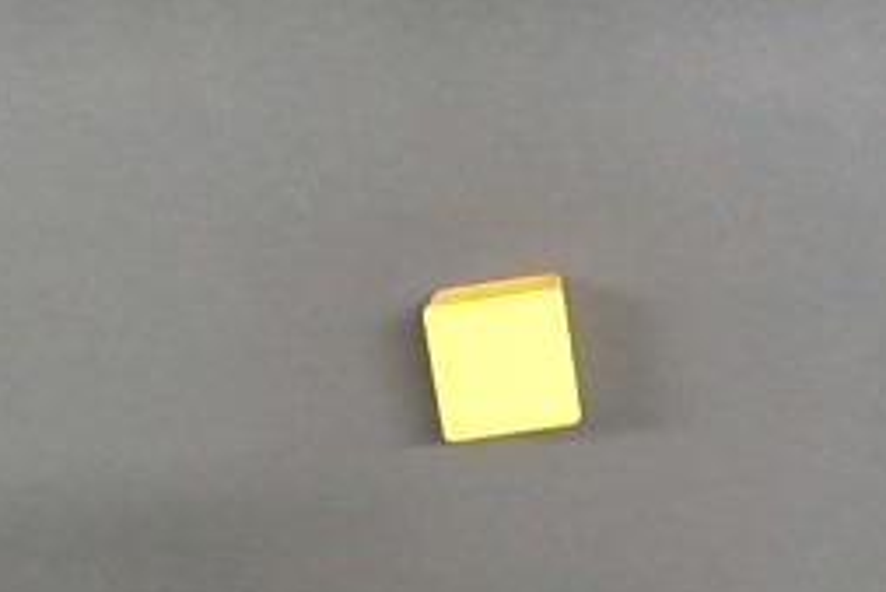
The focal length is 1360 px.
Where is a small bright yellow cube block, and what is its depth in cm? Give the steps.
Location: (499, 338)
Edges: (490, 281), (513, 434)
Span in pixels = sqrt((513 - 490)^2 + (434 - 281)^2) = 155 px
Physical span ≈ 5.5 cm
Depth = focal length * physical span / span in pixels = 1360 * 5.5 / 155 = 48.3 cm
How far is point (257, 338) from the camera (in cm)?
53.8
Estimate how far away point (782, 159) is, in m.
0.52
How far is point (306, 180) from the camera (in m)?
0.52
